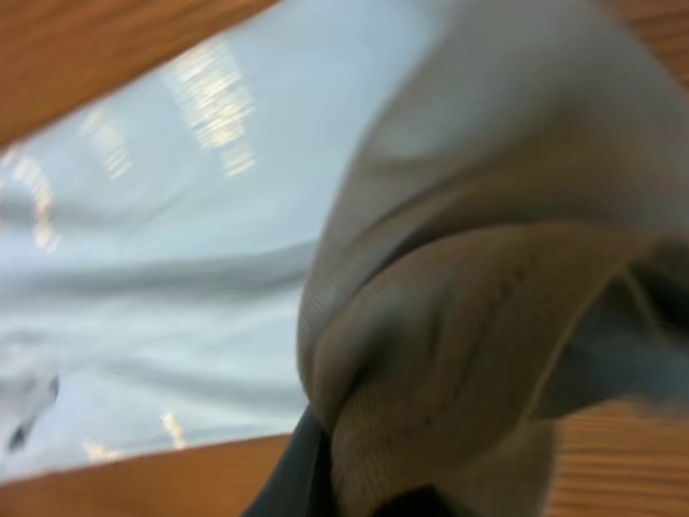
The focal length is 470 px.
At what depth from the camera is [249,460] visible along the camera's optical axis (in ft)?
0.984

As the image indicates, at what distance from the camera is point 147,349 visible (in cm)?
28.3

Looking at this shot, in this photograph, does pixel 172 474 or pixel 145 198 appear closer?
pixel 145 198

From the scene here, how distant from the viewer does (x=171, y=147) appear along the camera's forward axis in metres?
0.219

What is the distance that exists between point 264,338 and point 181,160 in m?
0.101

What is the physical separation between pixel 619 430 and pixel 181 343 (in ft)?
0.762

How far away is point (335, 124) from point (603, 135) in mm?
99

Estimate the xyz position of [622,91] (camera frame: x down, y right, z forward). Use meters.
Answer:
(-0.052, 0.086, 0.143)

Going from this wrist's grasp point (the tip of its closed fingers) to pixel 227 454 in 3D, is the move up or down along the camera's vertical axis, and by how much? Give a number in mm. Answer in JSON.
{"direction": "down", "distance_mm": 94}

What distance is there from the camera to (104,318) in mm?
283

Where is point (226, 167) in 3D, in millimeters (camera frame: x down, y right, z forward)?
(-42, -54, 214)

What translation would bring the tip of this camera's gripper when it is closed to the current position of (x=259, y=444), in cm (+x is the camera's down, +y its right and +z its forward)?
(8.2, -5.4, 19.6)

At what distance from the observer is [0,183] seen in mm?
260

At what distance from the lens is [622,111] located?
144 millimetres

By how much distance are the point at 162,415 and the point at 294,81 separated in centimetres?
23.3

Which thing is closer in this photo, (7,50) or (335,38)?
(335,38)

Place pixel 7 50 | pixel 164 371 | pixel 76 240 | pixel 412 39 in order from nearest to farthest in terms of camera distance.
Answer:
pixel 412 39 → pixel 7 50 → pixel 76 240 → pixel 164 371

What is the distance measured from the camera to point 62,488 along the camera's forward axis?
386 millimetres

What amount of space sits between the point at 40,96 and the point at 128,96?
5.3cm

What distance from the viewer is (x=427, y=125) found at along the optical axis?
17.0cm

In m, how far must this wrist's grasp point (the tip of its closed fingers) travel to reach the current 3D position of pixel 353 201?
0.110

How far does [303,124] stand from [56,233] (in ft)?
0.546

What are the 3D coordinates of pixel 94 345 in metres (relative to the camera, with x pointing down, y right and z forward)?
(0.055, -0.160, 0.297)

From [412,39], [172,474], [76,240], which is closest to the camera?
[412,39]

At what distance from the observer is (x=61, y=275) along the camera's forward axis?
0.278 metres

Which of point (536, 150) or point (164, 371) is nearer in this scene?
point (536, 150)

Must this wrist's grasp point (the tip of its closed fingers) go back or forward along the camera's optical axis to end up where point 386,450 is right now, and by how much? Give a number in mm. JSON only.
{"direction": "back", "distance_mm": 25}
